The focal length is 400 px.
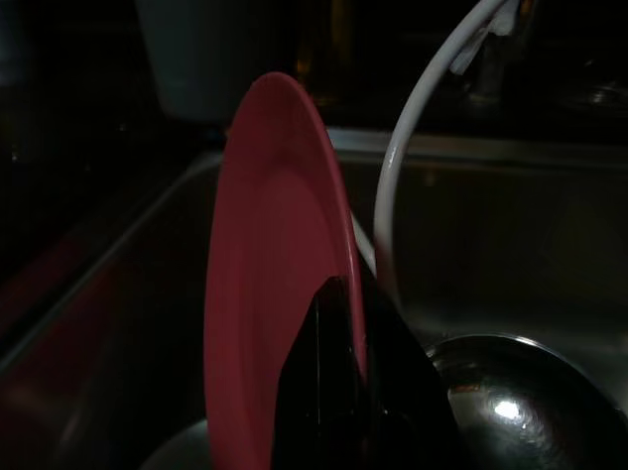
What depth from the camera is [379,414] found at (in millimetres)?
65

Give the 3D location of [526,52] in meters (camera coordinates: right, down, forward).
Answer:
(0.168, -0.145, 0.313)

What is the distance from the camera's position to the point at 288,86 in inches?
5.04

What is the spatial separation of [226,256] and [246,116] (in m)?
0.087

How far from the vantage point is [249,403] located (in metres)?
0.201

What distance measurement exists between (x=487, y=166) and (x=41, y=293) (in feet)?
1.088

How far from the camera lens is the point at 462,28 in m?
0.217

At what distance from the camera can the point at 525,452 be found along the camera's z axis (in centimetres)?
27.3

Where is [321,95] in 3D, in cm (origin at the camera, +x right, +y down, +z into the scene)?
(0.7, -13.1, 37.3)

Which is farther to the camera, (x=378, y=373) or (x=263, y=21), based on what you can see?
(x=263, y=21)

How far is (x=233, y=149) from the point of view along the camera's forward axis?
0.197 metres

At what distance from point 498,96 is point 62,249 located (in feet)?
1.201

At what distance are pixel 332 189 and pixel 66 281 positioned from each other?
0.616 feet

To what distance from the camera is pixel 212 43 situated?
0.303 meters

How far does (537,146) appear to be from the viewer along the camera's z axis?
343 mm

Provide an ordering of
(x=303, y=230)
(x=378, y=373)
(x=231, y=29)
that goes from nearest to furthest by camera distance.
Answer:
(x=378, y=373)
(x=303, y=230)
(x=231, y=29)

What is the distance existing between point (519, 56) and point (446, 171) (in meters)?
0.104

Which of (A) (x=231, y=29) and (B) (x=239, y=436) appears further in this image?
(A) (x=231, y=29)

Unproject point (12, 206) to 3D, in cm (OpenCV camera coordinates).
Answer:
(-16.4, -1.5, 21.6)

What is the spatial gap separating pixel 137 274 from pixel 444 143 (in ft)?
0.881

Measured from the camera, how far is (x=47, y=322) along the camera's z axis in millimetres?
200

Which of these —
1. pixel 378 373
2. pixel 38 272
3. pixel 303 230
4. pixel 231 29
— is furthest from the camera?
pixel 231 29
